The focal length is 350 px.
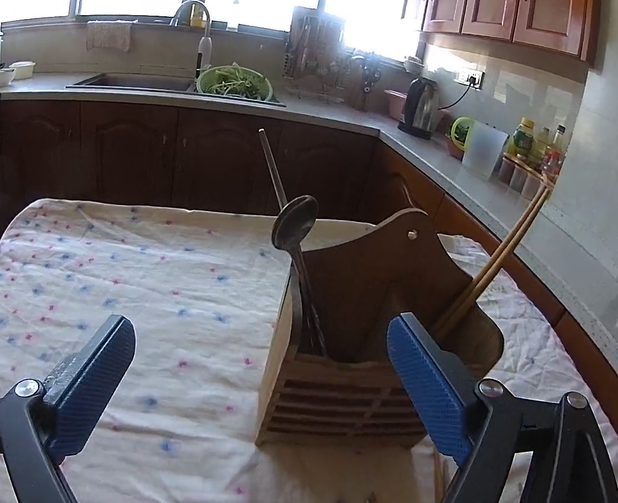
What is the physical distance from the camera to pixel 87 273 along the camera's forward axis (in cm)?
33.5

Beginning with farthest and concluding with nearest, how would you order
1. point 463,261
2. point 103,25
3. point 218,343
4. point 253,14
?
1. point 253,14
2. point 103,25
3. point 463,261
4. point 218,343

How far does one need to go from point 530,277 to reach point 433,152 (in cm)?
64.8

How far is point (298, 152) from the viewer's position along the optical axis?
119.6 centimetres

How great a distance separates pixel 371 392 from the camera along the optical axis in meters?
0.205

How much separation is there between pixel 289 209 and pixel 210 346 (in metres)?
0.188

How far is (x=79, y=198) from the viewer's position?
1.075m

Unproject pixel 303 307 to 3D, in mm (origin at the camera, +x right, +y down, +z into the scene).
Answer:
(-3, 34, 214)

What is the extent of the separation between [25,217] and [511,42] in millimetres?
1356

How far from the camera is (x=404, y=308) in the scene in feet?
0.714

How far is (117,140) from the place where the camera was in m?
1.004

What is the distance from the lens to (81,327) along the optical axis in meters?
0.276

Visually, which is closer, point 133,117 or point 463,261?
point 463,261

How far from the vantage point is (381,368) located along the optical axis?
0.631 ft

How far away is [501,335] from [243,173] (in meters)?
1.106

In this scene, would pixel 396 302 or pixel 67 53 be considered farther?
pixel 67 53

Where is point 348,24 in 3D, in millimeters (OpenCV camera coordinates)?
(233, -1085, 1419)
